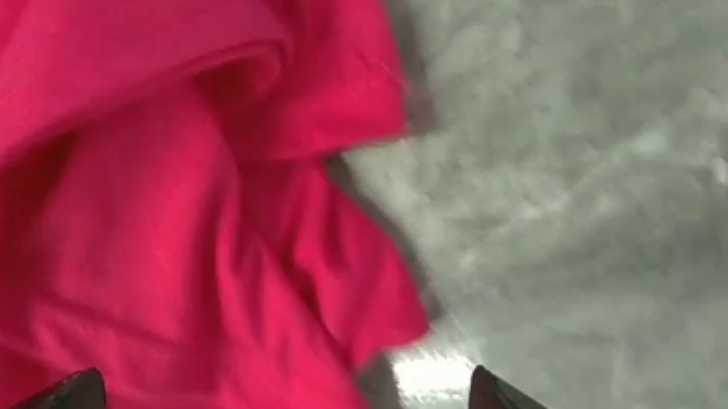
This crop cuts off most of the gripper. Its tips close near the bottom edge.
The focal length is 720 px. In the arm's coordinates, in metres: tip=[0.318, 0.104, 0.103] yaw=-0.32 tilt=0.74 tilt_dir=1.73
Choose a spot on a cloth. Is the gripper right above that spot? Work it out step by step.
Cloth: at (77, 121)
Going straight down, the gripper lands at: (390, 309)
Gap right in the picture ≈ -0.059 m
Gap up in the picture ≈ 0.055 m
Picture right, in the arm's axes = (cos(yaw), sin(yaw)) = (cos(-0.32), sin(-0.32)) = (0.949, -0.315)
Picture up, in the arm's axes = (-sin(yaw), cos(yaw)) = (0.315, 0.949)
Move = gap right × picture right + gap up × picture up = -0.059 × (0.949, -0.315) + 0.055 × (0.315, 0.949) = (-0.039, 0.071) m
Target = tip + move = (0.318, 0.104) + (-0.039, 0.071) = (0.279, 0.175) m
Length of the move = √((-0.039)² + 0.071²) = 0.081 m
Lined up (within 0.02 m)? 0.081 ≥ 0.02, so no
